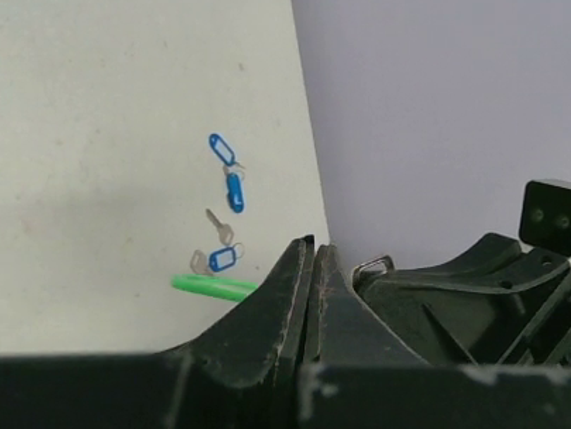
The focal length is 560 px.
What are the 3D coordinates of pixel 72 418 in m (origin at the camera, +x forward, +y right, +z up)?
(0.033, -0.012, -0.012)

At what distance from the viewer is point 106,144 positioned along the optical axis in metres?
0.508

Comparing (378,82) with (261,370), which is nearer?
(261,370)

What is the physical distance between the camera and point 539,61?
2.465 ft

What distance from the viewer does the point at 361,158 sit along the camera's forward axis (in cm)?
89.1

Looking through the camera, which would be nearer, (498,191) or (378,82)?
(498,191)

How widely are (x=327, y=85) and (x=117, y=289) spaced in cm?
54.4

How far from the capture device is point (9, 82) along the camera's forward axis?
435mm

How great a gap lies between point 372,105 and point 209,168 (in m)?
0.353

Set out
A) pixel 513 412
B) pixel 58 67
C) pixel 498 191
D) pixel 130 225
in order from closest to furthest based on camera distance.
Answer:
pixel 513 412 → pixel 58 67 → pixel 130 225 → pixel 498 191

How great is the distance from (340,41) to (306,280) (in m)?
0.842

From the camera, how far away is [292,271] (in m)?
0.119

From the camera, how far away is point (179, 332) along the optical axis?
21.88 inches

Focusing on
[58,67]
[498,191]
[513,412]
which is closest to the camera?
[513,412]

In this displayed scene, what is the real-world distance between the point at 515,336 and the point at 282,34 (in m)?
0.671

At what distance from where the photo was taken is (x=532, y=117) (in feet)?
2.496

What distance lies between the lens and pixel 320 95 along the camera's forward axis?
3.011ft

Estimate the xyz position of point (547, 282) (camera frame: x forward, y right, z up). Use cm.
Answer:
(27.3, 13.4, -3.5)

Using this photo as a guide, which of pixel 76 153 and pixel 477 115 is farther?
pixel 477 115

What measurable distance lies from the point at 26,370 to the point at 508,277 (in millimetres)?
275

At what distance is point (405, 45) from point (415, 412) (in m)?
0.878

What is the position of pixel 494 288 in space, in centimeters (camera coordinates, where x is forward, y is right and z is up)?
(26.6, 10.3, -3.6)

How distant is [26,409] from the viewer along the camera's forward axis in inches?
1.34
